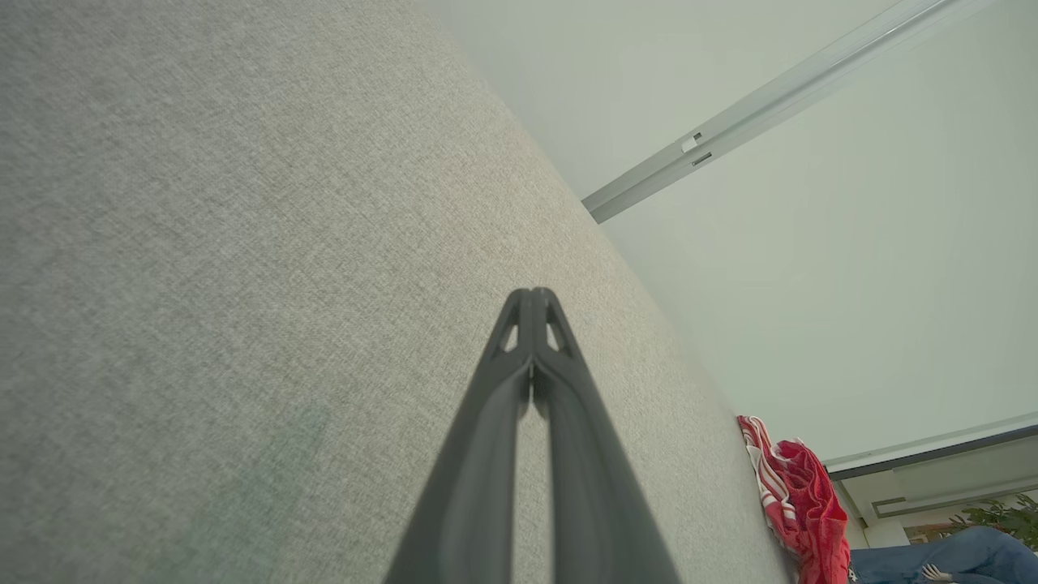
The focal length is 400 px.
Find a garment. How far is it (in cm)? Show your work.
Location: (805, 516)
Edges: (765, 512), (830, 482)
Span in the image = √((830 - 765)² + (512 - 482)²) = 72 px
True span ≈ 7.9 cm
Distance = focal length · true span / span in the image = 400 · 7.9 / 72 = 43.9 cm
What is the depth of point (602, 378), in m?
0.280
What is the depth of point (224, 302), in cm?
12.5
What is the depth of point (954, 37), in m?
0.496
